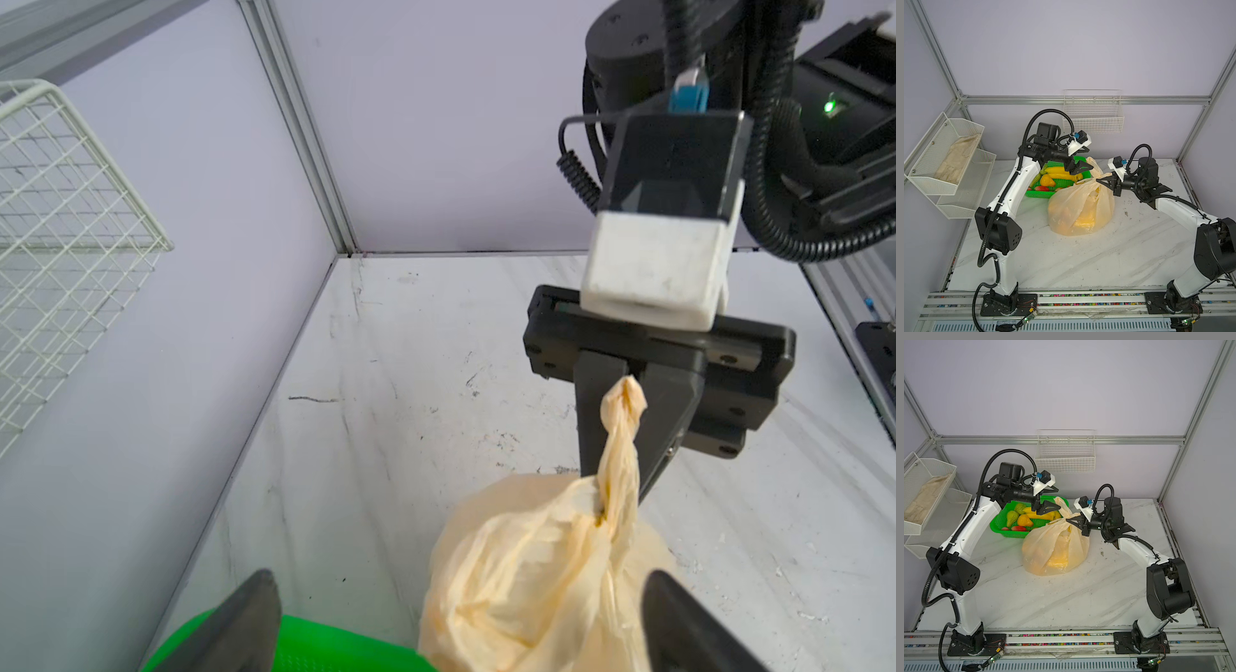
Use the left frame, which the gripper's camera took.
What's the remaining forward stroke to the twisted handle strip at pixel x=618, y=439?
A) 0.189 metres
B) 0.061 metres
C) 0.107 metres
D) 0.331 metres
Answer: B)
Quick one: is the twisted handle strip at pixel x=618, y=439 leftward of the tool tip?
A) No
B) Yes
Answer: A)
